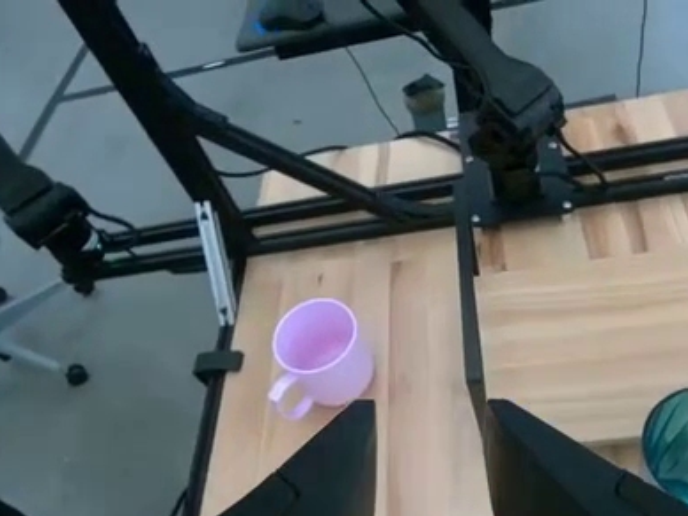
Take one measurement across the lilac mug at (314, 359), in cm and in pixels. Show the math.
True size ~ 10.7 cm
Edges: (298, 305), (328, 405)
Apparent size = sqrt((328 - 298)**2 + (405 - 305)**2) = 104 px
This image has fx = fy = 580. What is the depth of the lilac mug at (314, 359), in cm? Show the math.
Depth = focal length * true size / apparent size = 580 * 10.7 / 104 = 59.7 cm
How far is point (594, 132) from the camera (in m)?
0.754
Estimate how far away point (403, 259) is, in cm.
71.4
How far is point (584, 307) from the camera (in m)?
0.567
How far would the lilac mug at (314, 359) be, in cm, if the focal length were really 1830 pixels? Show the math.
Depth = focal length * true size / apparent size = 1830 * 10.7 / 104 = 188.3 cm
